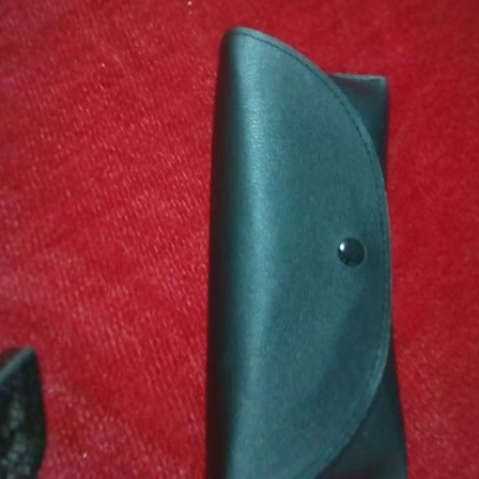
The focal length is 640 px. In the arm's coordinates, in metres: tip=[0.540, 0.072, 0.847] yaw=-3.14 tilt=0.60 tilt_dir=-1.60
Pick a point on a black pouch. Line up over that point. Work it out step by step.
Black pouch: pixel (304, 403)
Where the gripper would land: (266, 380)
Error right in the image ≈ 0.012 m
Error up in the image ≈ -0.007 m
Image right, in the arm's axes = (cos(yaw), sin(yaw)) = (cos(-3.14), sin(-3.14)) = (-1.000, -0.002)
Image up, in the arm's axes = (-sin(yaw), cos(yaw)) = (0.002, -1.000)
Move = error right * image right + error up * image up = 0.012 * (-1.000, -0.002) + (-0.007) * (0.002, -1.000) = (-0.012, 0.007) m
Target = tip + move = (0.540, 0.072) + (-0.012, 0.007) = (0.528, 0.079) m
Length of the move = sqrt((-0.012)^2 + 0.007^2) = 0.014 m
Lined up already (within 0.02 m)? 0.014 < 0.02, so yes
